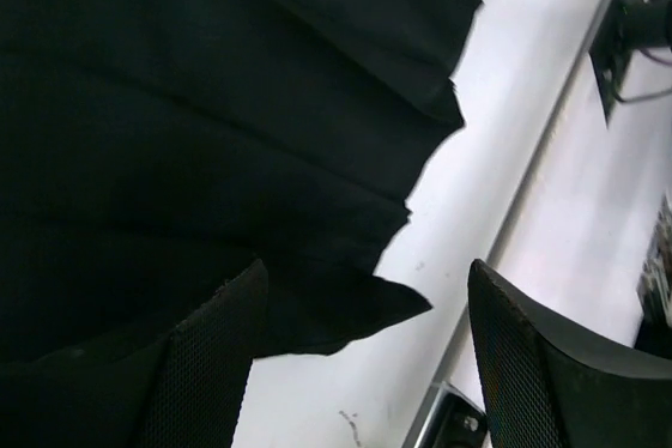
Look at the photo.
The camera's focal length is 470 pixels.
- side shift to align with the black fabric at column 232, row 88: 2 inches to the left.
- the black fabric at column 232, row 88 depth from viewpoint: 7 inches.
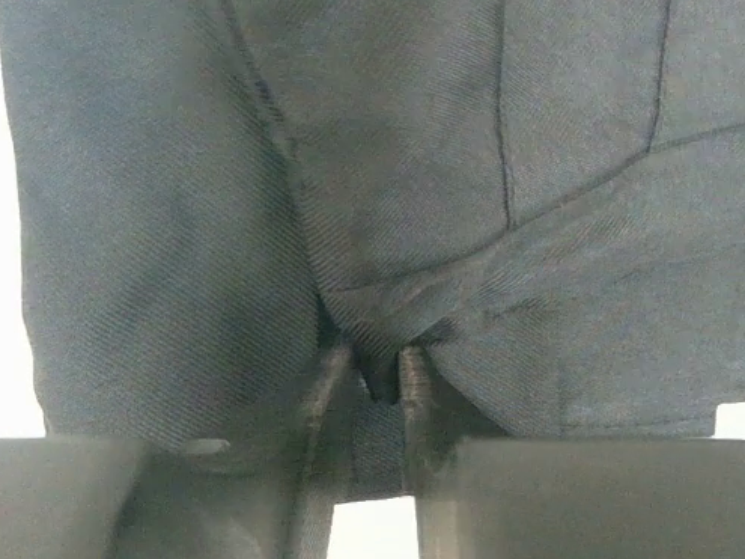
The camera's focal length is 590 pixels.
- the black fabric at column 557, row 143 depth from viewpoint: 5 inches.
